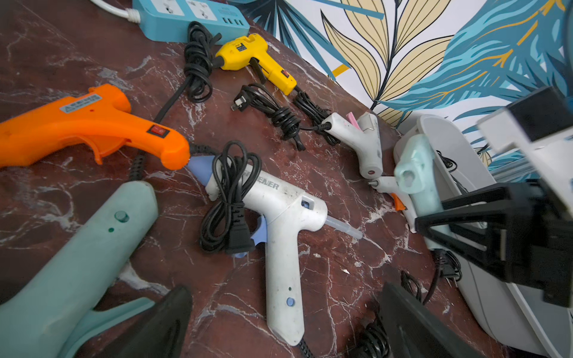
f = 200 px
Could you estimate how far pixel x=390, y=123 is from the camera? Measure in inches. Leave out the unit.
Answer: 24.1
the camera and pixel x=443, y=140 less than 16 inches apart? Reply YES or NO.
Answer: NO.
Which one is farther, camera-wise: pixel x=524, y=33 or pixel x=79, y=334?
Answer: pixel x=524, y=33
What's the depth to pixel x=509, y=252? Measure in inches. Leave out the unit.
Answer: 6.7
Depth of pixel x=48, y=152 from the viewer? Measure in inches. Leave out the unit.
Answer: 6.1
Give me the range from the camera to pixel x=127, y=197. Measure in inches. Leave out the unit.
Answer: 6.1
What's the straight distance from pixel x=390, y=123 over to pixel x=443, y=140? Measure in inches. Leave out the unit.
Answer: 6.4
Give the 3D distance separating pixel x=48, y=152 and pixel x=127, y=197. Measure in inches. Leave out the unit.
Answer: 2.7
